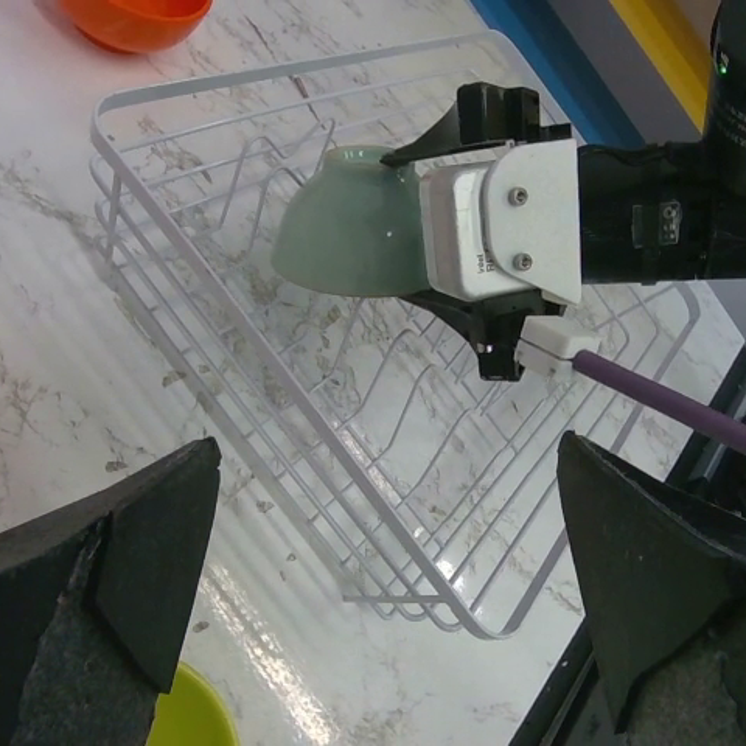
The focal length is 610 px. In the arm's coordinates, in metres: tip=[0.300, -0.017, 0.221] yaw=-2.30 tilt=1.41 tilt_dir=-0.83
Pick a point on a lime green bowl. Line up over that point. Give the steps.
Lime green bowl: at (191, 715)
Spot straight below the gripper: (171, 583)
Error right in the image ≈ 0.007 m
Error up in the image ≈ -0.058 m
Image right, in the arm's axes = (cos(yaw), sin(yaw)) = (cos(-2.30), sin(-2.30)) = (-0.666, -0.746)
Image up, in the arm's axes = (-sin(yaw), cos(yaw)) = (0.746, -0.666)
Move = error right * image right + error up * image up = 0.007 * (-0.666, -0.746) + (-0.058) * (0.746, -0.666) = (-0.048, 0.033) m
Target = tip + move = (0.300, -0.017) + (-0.048, 0.033) = (0.252, 0.016) m
Distance to move = sqrt((-0.048)^2 + 0.033^2) = 0.058 m
Lined up before moving (within 0.02 m)? 0.058 >= 0.02, so no
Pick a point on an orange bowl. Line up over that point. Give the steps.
Orange bowl: at (129, 27)
Spot straight below the gripper: (171, 583)
Error right in the image ≈ -0.093 m
Error up in the image ≈ 0.325 m
Image right, in the arm's axes = (cos(yaw), sin(yaw)) = (cos(-2.30), sin(-2.30)) = (-0.666, -0.746)
Image up, in the arm's axes = (-sin(yaw), cos(yaw)) = (0.746, -0.666)
Move = error right * image right + error up * image up = -0.093 * (-0.666, -0.746) + 0.325 * (0.746, -0.666) = (0.304, -0.147) m
Target = tip + move = (0.300, -0.017) + (0.304, -0.147) = (0.604, -0.164) m
Distance to move = sqrt(0.304^2 + (-0.147)^2) = 0.338 m
Lined up before moving (within 0.02 m)? 0.338 >= 0.02, so no
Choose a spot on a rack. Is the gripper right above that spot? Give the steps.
Rack: at (412, 467)
Spot straight below the gripper: (171, 583)
Error right in the image ≈ 0.153 m
Error up in the image ≈ 0.094 m
Image right, in the arm's axes = (cos(yaw), sin(yaw)) = (cos(-2.30), sin(-2.30)) = (-0.666, -0.746)
Image up, in the arm's axes = (-sin(yaw), cos(yaw)) = (0.746, -0.666)
Move = error right * image right + error up * image up = 0.153 * (-0.666, -0.746) + 0.094 * (0.746, -0.666) = (-0.032, -0.177) m
Target = tip + move = (0.300, -0.017) + (-0.032, -0.177) = (0.268, -0.194) m
Distance to move = sqrt((-0.032)^2 + (-0.177)^2) = 0.180 m
Lined up (within 0.02 m)? 0.180 >= 0.02, so no
